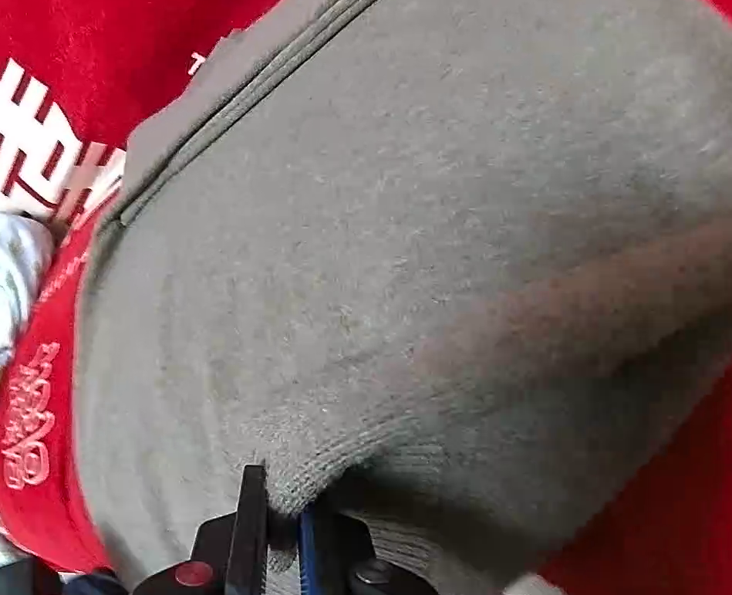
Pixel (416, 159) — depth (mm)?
151 mm
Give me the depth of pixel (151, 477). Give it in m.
0.205 m
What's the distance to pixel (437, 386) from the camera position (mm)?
105 mm
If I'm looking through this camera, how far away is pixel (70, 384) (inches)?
15.5 in
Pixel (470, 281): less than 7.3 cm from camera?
no
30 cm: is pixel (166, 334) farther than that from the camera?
no
